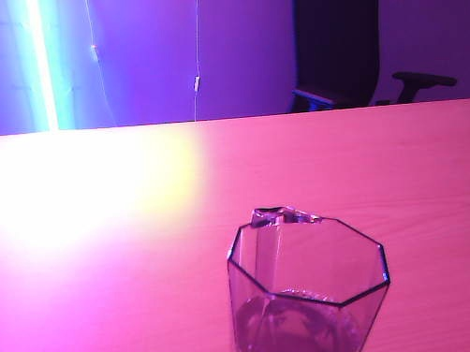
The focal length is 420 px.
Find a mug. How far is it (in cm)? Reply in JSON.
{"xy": [308, 317], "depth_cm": 18.8}
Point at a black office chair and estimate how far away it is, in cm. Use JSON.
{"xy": [335, 51], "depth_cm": 163.9}
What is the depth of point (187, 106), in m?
1.930
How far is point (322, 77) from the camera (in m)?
1.636
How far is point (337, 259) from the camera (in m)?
0.249
